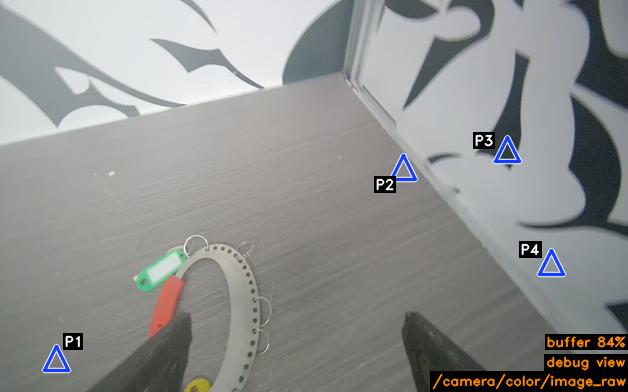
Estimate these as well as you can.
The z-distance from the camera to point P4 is 25.3 centimetres.
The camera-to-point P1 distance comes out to 18.7 centimetres.
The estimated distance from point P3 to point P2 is 11.3 centimetres.
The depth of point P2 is 31.2 centimetres.
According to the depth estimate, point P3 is 26.3 centimetres from the camera.
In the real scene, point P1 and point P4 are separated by 50.6 centimetres, point to point.
